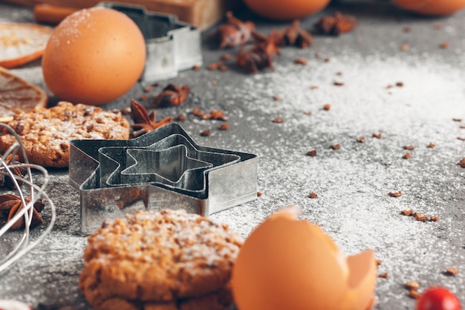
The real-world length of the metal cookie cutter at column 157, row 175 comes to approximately 7.8 centimeters.
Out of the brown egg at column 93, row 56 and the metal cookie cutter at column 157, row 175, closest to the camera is the metal cookie cutter.
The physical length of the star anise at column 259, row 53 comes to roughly 2.6 centimeters.
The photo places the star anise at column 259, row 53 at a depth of 55.2 centimeters.
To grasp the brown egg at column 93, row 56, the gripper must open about 4.6 centimeters.
